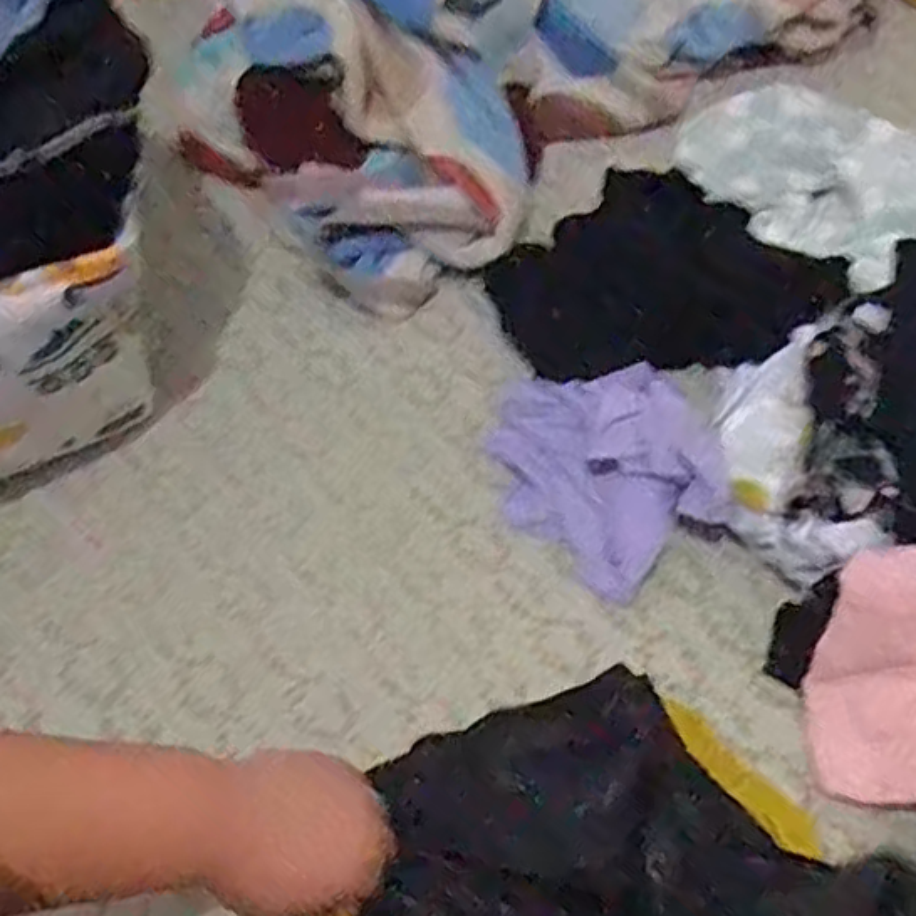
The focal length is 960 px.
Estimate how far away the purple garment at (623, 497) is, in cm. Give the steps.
Edges: (512, 391), (653, 568)
True size: about 18.2 cm
Apparent size = sqrt((653 - 512)^2 + (568 - 391)^2) = 226 px
Distance from the camera = focal length * true size / apparent size = 960 * 18.2 / 226 = 77.3 cm
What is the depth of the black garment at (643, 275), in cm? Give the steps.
Edges: (485, 292), (841, 259)
True size: about 32.6 cm
Apparent size = sqrt((841 - 485)^2 + (292 - 259)^2) = 358 px
Distance from the camera = focal length * true size / apparent size = 960 * 32.6 / 358 = 87.4 cm
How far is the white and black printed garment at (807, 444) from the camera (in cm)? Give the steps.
Edges: (800, 326), (811, 586)
True size: about 20.3 cm
Apparent size = sqrt((811 - 800)^2 + (586 - 326)^2) = 260 px
Distance from the camera = focal length * true size / apparent size = 960 * 20.3 / 260 = 75.0 cm
